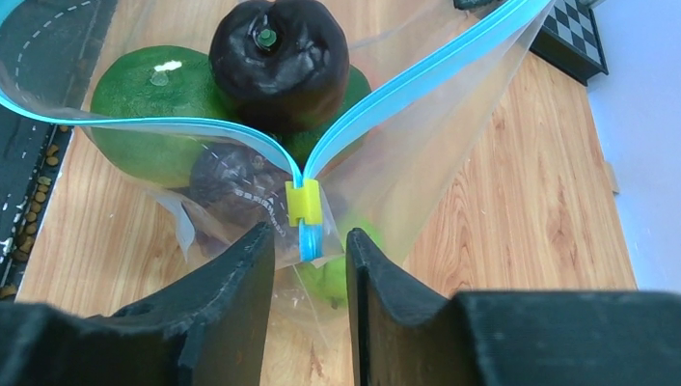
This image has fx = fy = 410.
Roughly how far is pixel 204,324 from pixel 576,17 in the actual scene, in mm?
~845 millimetres
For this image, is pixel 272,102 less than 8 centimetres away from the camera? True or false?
False
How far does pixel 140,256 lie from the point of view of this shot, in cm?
~28.2 centimetres
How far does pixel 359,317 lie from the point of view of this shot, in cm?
~8.9 centimetres
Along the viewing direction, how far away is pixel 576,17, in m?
~0.720 metres
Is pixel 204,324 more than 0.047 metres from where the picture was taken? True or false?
True
